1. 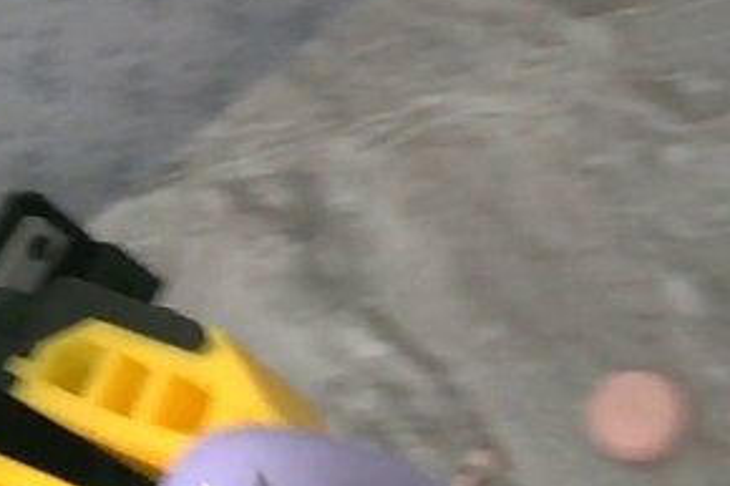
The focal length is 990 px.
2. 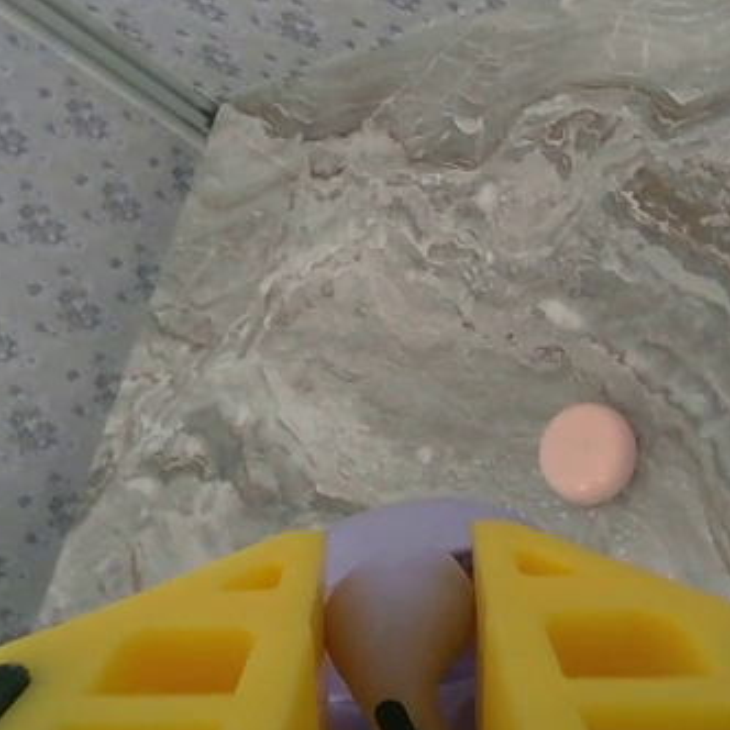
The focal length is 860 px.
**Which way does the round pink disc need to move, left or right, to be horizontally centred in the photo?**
left

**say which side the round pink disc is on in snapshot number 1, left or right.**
right

